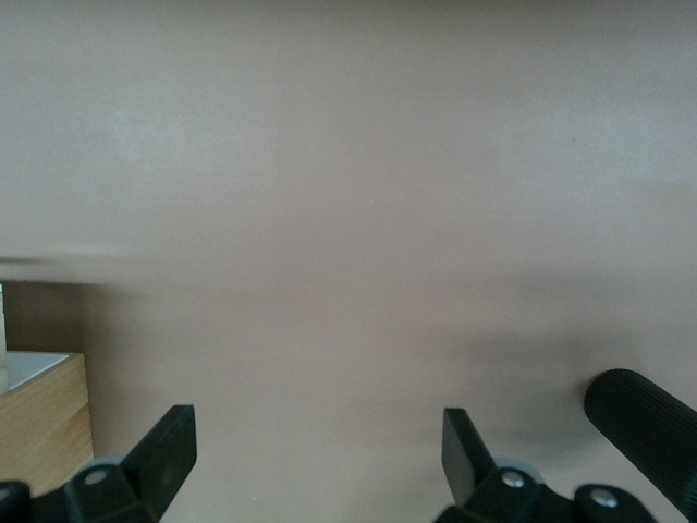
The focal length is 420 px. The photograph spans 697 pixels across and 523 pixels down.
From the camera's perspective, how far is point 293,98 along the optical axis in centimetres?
52.3

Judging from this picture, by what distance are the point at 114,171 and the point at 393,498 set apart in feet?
1.974

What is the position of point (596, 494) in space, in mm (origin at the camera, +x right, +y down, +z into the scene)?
(57, 53, 96)

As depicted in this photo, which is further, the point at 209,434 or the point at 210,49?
the point at 209,434

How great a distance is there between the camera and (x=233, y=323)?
57.6cm

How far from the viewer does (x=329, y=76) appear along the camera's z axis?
51.8 centimetres

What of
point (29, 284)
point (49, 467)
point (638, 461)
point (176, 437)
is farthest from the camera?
point (29, 284)

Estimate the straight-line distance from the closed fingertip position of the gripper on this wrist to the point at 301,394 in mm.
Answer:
453

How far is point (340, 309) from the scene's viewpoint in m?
0.571

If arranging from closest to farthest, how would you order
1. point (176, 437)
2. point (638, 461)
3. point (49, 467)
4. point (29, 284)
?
point (176, 437) < point (638, 461) < point (49, 467) < point (29, 284)

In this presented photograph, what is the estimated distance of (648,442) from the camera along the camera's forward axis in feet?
1.526

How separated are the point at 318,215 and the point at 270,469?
0.379 m

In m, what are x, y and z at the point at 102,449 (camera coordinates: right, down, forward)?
(-0.365, 0.274, 0.613)

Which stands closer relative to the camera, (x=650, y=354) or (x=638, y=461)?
(x=638, y=461)

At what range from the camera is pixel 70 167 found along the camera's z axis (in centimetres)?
54.1

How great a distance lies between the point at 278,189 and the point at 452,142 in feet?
0.752

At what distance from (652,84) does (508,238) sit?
25.4 centimetres

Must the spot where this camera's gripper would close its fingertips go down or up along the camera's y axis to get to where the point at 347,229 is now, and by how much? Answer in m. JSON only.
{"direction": "up", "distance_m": 0.104}

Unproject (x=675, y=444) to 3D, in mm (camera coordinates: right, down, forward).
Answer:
(337, 188, 434)

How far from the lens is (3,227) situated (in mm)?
556

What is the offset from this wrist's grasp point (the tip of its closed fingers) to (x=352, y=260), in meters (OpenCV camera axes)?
(0.012, -0.063, 0.395)

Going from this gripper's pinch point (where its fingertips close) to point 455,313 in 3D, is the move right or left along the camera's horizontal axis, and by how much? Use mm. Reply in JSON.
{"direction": "right", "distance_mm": 152}

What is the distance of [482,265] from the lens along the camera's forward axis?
0.558 m

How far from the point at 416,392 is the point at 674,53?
1.761ft

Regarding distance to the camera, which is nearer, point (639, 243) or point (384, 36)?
point (384, 36)

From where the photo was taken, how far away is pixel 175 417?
0.137 metres

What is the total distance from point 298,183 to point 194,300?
0.699ft
